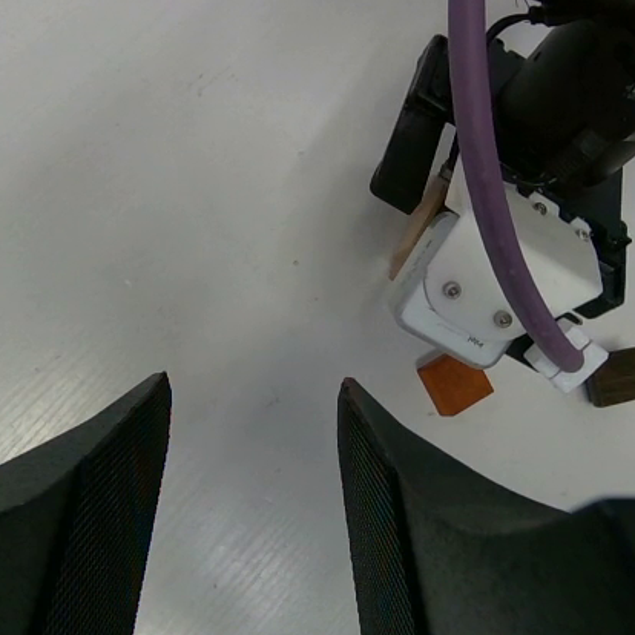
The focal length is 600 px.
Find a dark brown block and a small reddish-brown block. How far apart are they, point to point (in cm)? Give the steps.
Dark brown block: at (618, 382), depth ≈ 34.1 cm
Small reddish-brown block: at (454, 385), depth ≈ 32.5 cm
Offset across the image ≈ 10.0 cm
Depth offset = 34.1 - 32.5 = 1.6 cm
Straight-line distance = √(offset across the image² + depth offset²) = √(10.0² + 1.6²) = 10.1 cm
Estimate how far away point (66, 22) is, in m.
0.33
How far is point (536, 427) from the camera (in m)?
0.35
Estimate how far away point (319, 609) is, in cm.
30.5
